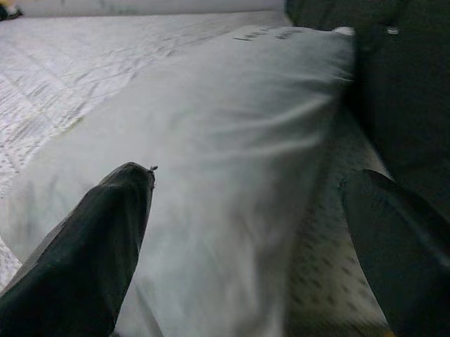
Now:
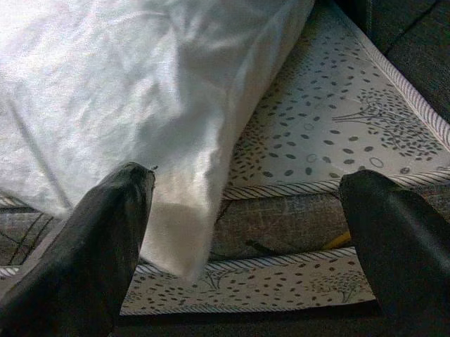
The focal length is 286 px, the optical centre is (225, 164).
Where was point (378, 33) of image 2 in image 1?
[383, 154]
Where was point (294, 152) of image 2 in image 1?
[319, 280]
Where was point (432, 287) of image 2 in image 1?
on the gripper
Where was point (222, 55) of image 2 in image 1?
[280, 247]
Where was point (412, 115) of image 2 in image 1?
hidden
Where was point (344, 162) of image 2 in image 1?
[359, 294]
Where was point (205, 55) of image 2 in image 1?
[272, 256]
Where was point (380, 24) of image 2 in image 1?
[385, 147]
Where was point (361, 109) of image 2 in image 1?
hidden
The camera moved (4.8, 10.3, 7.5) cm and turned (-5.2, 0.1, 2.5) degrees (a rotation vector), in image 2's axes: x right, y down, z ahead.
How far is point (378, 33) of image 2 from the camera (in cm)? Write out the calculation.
Same point in image 1: (383, 154)
Lens distortion: small
Without the rotation = (383, 154) rotated by (5.2, -0.1, -2.5) degrees = (383, 121)
Shift in y = 121 − 33 = 88 px
Pixels from centre = 121 − 164 = -43 px
Depth = (focal length × move down − pixels from centre × move ahead) ÷ shift = (286 × 10.3 − (-43) × 7.5) ÷ 88 = (2945.8 − (-322.5)) ÷ 88 = 3268.3 ÷ 88 = 37.1 cm
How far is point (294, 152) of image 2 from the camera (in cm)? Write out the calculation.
Same point in image 1: (319, 280)
Lens distortion: small
Without the rotation = (319, 280) rotated by (5.2, -0.1, -2.5) degrees = (320, 247)
Shift in y = 247 − 152 = 95 px
Pixels from centre = 247 − 164 = 83 px
Depth = (focal length × move down − pixels from centre × move ahead) ÷ shift = (286 × 10.3 − 83 × 7.5) ÷ 95 = (2945.8 − 622.5) ÷ 95 = 2323.3 ÷ 95 = 24.5 cm
